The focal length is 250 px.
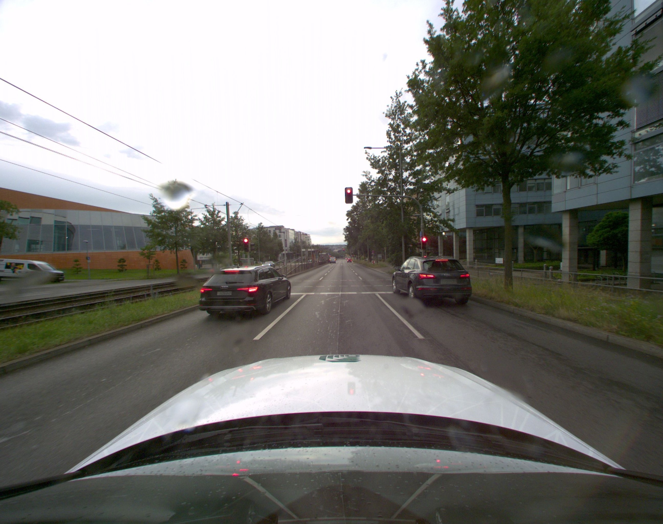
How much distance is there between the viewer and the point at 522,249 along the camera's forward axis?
3762cm

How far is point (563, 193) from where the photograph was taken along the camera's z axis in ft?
67.1

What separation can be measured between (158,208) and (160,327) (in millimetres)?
42038

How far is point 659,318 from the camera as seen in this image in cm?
441

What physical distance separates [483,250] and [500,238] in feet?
18.0

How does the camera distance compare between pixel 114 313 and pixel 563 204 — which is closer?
pixel 114 313

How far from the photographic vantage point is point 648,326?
167 inches

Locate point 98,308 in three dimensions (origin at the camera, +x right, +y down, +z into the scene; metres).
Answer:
(-8.18, 1.64, 8.54)

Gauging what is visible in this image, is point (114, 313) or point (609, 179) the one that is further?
point (609, 179)

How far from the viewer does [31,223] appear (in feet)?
131

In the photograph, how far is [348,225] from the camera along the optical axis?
58.4 meters

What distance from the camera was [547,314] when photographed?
19.5 feet

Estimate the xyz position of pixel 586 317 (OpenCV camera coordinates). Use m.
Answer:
(5.38, 1.21, 5.32)

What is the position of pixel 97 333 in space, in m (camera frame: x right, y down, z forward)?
(-4.87, 1.47, 5.06)

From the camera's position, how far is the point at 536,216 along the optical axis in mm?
36911

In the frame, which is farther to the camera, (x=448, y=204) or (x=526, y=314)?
(x=448, y=204)

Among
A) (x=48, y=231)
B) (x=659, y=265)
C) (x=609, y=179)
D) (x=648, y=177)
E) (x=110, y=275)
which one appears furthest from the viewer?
(x=48, y=231)

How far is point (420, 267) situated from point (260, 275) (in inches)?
196

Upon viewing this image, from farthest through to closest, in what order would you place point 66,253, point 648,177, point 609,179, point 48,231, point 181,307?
point 48,231
point 66,253
point 609,179
point 648,177
point 181,307

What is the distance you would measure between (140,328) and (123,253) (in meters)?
52.7

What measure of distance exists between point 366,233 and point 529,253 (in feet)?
82.2

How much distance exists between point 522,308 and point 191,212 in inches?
1804

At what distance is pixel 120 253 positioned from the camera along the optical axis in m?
45.3
